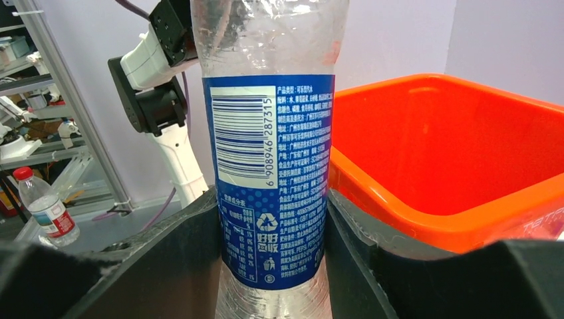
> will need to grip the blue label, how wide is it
Somewhere near 42 mm.
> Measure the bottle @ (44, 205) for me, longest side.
225 mm or so.
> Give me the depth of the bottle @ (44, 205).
It's 694 mm away.
